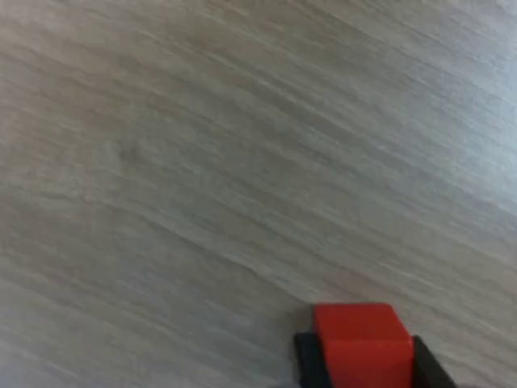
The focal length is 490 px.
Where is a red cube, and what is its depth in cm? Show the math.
Location: (367, 345)
Edge pixels: (321, 345), (412, 345)
Apparent span = 412 - 321 = 91 px
True span ≈ 2.5 cm
Depth = focal length × true span / apparent span = 490 × 2.5 / 91 = 13.5 cm
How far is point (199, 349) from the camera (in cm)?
16.8
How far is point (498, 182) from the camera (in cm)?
16.1
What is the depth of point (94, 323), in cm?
16.5
